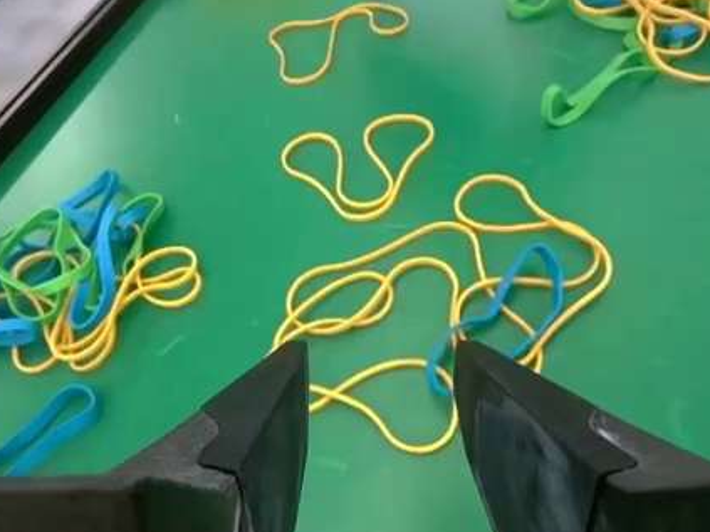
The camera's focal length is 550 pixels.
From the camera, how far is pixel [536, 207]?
The depth is 25.2 cm.
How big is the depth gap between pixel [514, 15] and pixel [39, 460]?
It's 12.4 cm farther away.
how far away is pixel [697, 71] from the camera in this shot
It's about 28.8 cm away.
